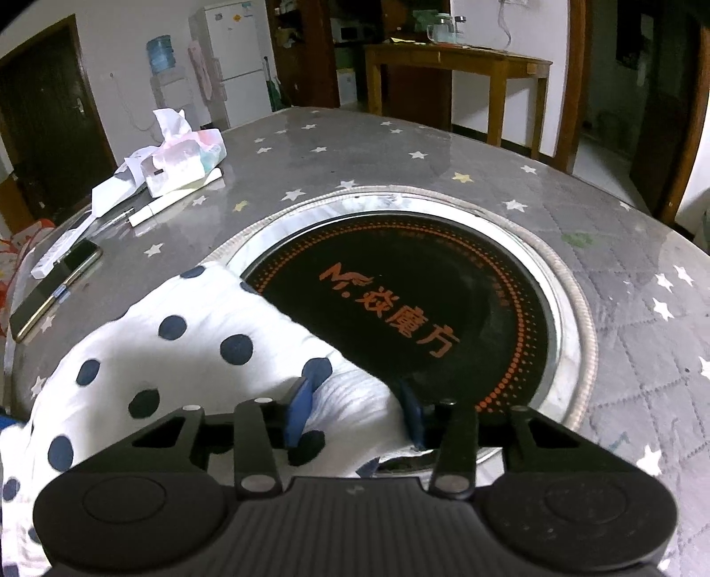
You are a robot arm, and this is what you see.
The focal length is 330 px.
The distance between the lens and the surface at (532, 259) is 0.24 m.
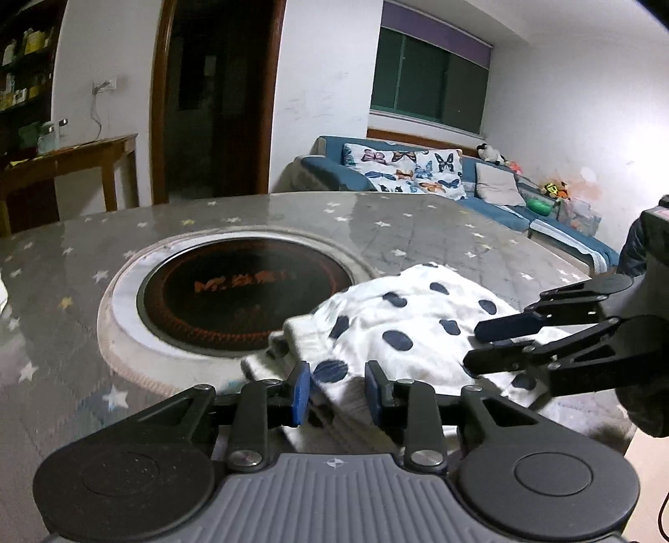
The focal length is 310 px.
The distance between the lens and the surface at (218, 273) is 0.33 m.
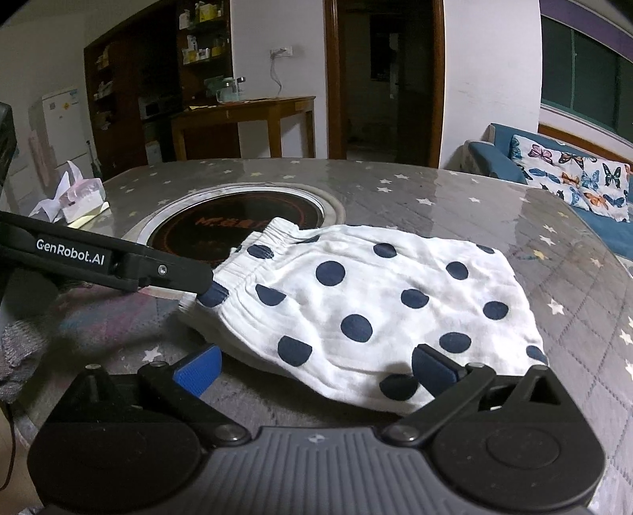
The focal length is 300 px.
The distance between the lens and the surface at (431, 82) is 1.77 m.
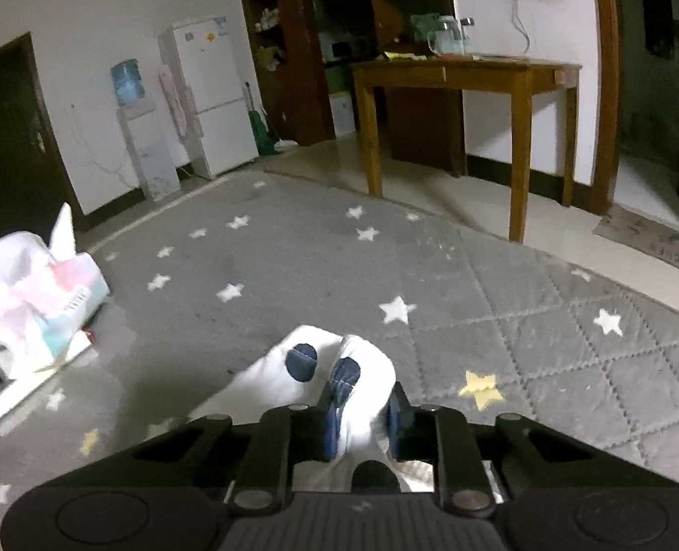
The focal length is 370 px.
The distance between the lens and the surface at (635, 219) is 1.48 m.
